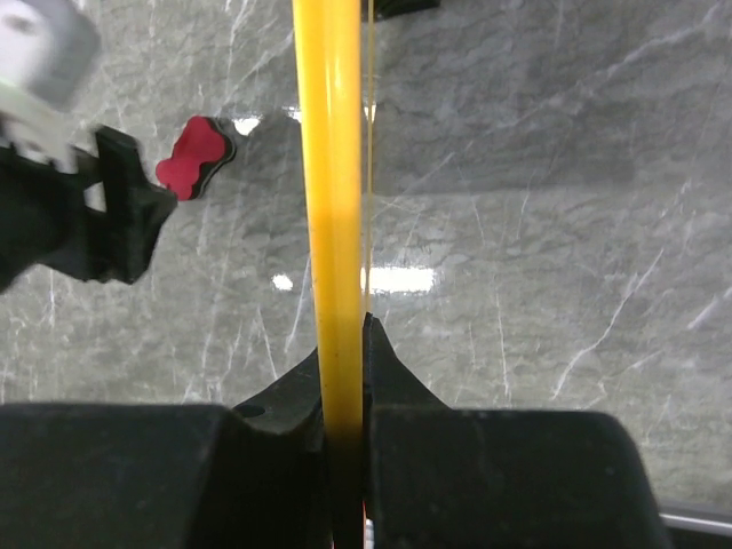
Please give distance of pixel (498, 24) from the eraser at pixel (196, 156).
24.3 cm.
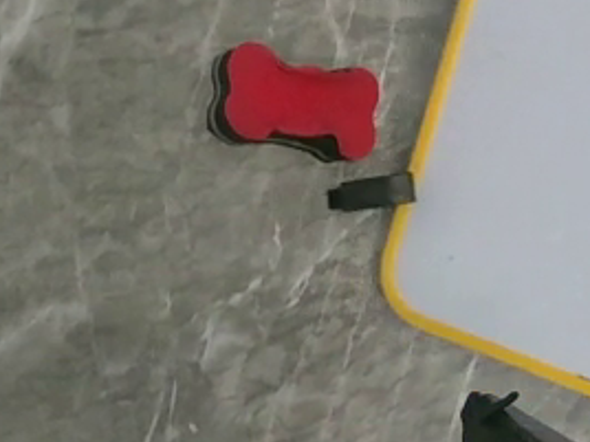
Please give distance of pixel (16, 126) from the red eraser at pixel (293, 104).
10.9 cm.
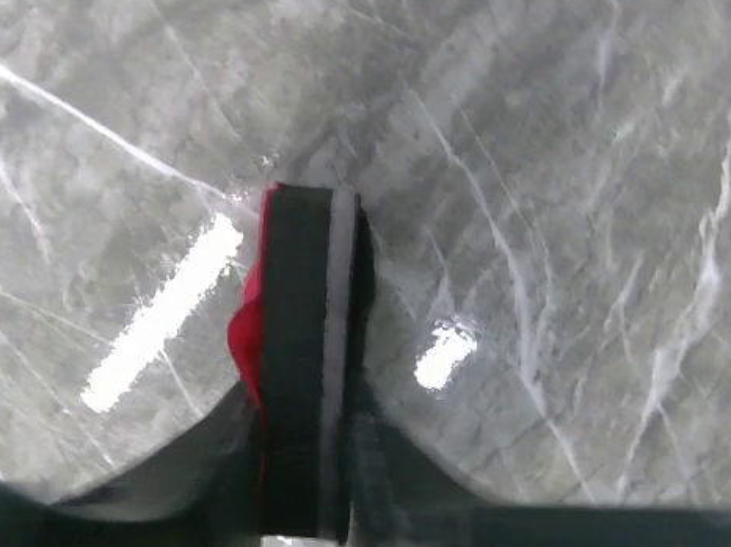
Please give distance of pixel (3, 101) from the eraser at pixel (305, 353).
8.8 cm.
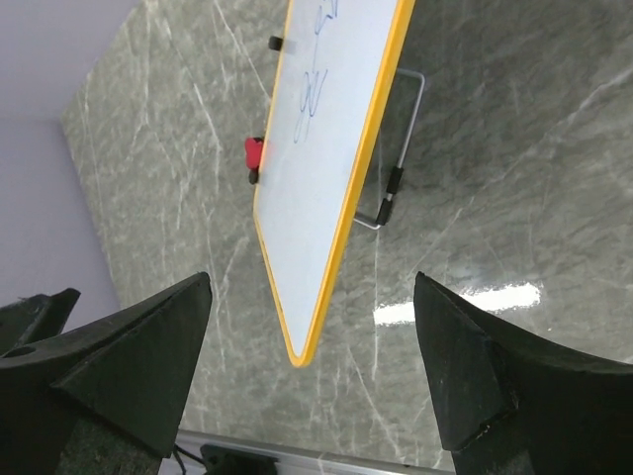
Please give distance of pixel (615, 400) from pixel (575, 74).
30.8 cm.
